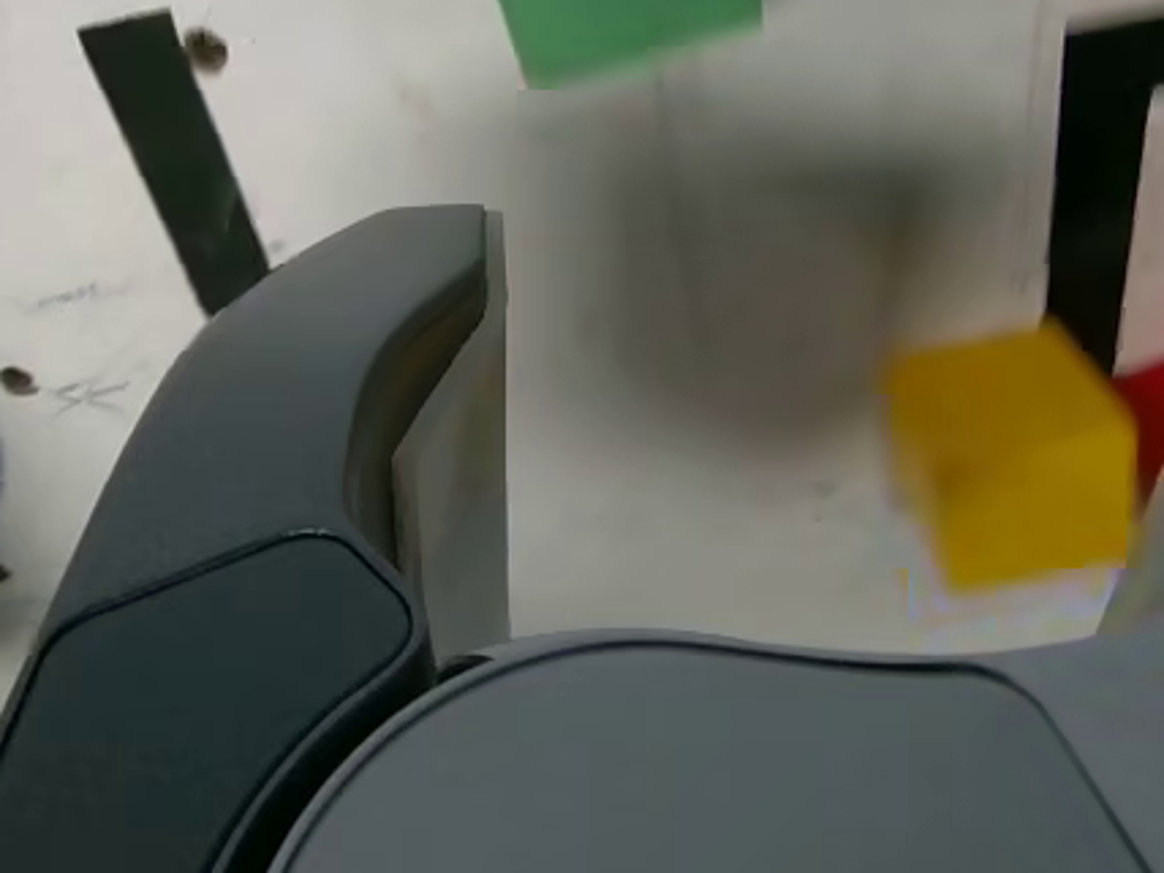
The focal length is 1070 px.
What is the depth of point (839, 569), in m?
0.29
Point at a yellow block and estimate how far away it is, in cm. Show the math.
Position in the image: (1013, 439)
Edges: (992, 339), (1041, 576)
Apparent size = sqrt((1041 - 992)**2 + (576 - 339)**2) = 242 px
Actual size ~ 5.4 cm
Depth = focal length * actual size / apparent size = 1070 * 5.4 / 242 = 23.9 cm
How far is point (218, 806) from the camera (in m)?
0.06
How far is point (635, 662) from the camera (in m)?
0.06
